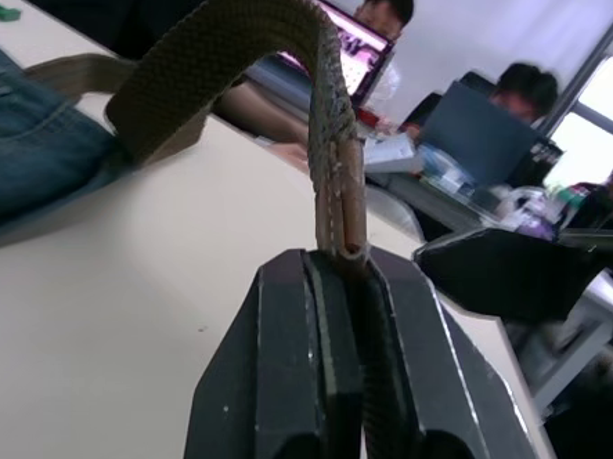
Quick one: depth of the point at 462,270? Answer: 17 centimeters
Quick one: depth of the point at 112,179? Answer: 30 centimeters
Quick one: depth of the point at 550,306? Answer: 18 centimeters
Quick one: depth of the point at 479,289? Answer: 17 centimeters
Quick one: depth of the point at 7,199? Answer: 22 centimeters
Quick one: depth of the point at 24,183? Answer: 24 centimeters
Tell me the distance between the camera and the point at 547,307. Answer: 18 centimeters
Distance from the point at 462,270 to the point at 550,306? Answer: 4 centimeters
